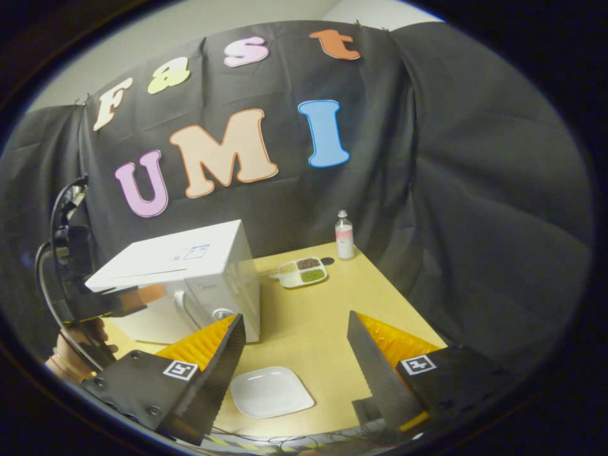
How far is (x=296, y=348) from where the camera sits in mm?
373

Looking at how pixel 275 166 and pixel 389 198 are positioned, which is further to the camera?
pixel 389 198

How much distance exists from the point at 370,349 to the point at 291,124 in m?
0.755

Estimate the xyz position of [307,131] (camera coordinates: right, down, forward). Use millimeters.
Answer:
(17, -401, 665)

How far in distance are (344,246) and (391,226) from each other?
32.9 centimetres

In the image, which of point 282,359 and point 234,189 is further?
point 234,189

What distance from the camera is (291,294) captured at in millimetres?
569

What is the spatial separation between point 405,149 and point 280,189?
546 mm

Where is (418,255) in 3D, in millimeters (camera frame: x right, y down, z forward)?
(547, 145, 849)

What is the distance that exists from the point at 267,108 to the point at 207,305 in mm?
722

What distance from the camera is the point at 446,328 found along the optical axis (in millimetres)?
682

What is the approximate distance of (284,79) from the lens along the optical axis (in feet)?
1.888

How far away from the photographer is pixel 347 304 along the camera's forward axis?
19.01 inches

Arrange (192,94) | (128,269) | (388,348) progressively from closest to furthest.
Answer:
(388,348) → (128,269) → (192,94)

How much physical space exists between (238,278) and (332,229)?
512 mm

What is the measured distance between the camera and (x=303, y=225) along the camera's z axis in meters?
0.801

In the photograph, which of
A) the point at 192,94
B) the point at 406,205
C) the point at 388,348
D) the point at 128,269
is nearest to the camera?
the point at 388,348

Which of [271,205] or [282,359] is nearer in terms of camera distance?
[282,359]

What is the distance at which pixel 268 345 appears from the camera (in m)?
0.388

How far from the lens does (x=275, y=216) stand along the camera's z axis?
769 mm

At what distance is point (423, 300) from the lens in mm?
846

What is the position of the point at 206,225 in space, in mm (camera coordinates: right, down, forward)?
(-385, -11, 738)

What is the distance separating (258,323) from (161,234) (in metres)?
0.623
